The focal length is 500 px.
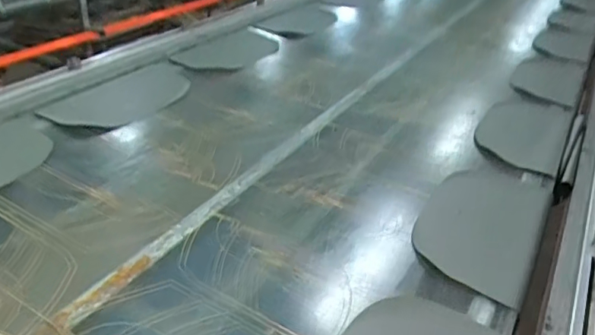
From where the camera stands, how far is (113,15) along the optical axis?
2315 mm

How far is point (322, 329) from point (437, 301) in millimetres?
197

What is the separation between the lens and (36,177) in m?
1.03

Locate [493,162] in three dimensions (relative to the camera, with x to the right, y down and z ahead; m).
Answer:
(0.461, -0.011, 1.191)

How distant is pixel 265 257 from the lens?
2.960 ft

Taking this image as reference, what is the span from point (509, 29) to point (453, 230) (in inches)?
65.31

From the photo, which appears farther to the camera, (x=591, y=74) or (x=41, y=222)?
(x=591, y=74)

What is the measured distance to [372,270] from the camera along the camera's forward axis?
921 mm

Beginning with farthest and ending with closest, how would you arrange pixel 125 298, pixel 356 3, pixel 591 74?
pixel 591 74 > pixel 356 3 > pixel 125 298

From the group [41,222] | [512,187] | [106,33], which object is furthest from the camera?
[106,33]

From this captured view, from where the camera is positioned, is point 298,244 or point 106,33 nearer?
point 298,244

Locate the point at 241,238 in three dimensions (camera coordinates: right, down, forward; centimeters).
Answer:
(-10.4, 13.2, 92.9)

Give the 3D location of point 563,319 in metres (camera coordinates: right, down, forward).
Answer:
(0.443, 0.253, 0.847)

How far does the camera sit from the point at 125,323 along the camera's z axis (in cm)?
76.2

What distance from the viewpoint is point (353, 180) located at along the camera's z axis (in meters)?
1.11

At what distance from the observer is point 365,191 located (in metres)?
1.10

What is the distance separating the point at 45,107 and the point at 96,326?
2.667 feet

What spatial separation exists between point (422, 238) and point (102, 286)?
2.367ft

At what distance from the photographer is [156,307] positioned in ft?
2.60

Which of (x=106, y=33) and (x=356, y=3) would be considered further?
(x=106, y=33)

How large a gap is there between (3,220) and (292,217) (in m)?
0.53

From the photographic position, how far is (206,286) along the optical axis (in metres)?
0.83

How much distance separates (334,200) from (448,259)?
0.38 meters
